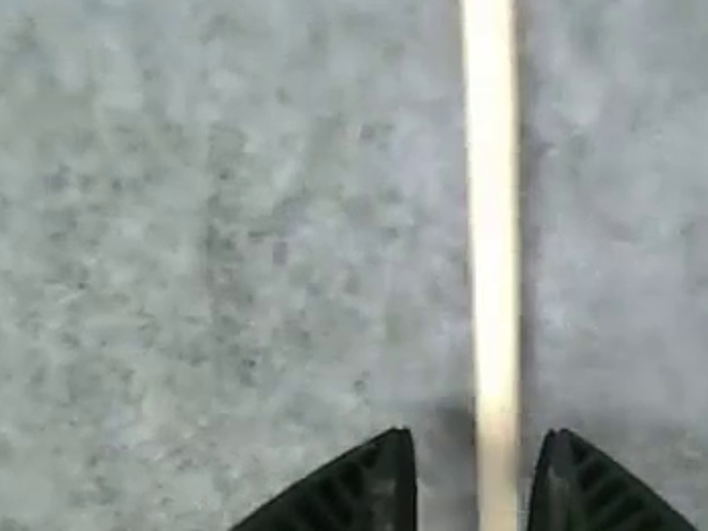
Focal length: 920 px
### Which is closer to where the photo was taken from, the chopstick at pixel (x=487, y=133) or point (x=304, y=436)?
the chopstick at pixel (x=487, y=133)

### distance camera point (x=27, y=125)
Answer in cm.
12.0 cm

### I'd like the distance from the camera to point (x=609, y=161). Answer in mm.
118 mm

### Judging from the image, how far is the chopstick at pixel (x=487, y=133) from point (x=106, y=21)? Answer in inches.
1.8 in

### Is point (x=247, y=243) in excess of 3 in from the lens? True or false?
true

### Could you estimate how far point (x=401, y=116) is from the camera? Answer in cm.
11.7 cm

